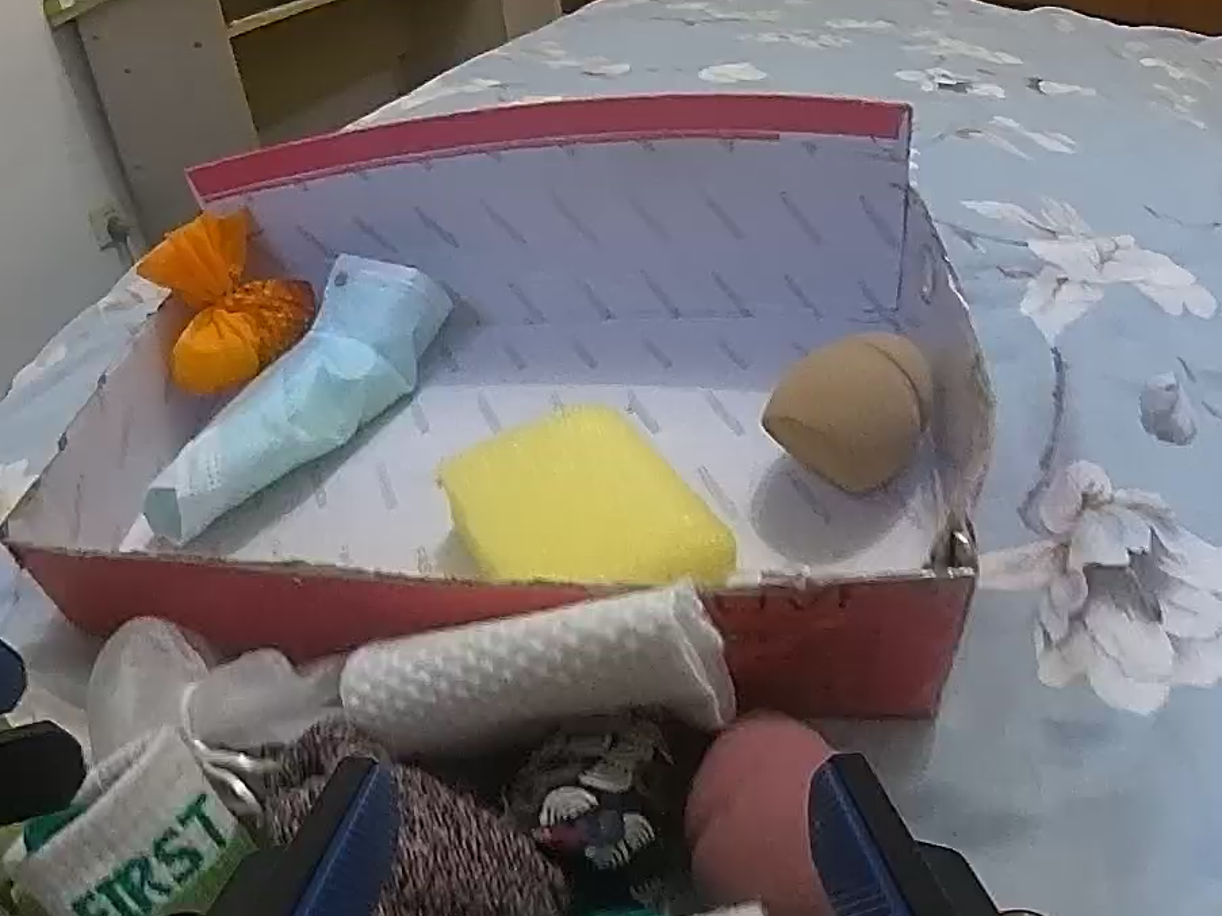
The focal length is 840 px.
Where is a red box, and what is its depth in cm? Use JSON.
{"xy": [824, 643], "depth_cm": 16.8}
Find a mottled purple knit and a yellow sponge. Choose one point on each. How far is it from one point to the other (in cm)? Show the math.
Mottled purple knit: at (445, 893), depth ≈ 13.9 cm
Yellow sponge: at (587, 512), depth ≈ 21.4 cm
Offset across the image ≈ 7.6 cm
Depth offset = 21.4 - 13.9 = 7.5 cm
Distance = √(offset across the image² + depth offset²) = √(7.6² + 7.5²) = 10.7 cm
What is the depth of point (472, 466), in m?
0.227
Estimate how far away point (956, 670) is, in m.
0.189
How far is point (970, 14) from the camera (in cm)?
87.7
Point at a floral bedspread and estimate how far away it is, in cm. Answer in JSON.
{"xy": [1217, 295], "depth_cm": 29.3}
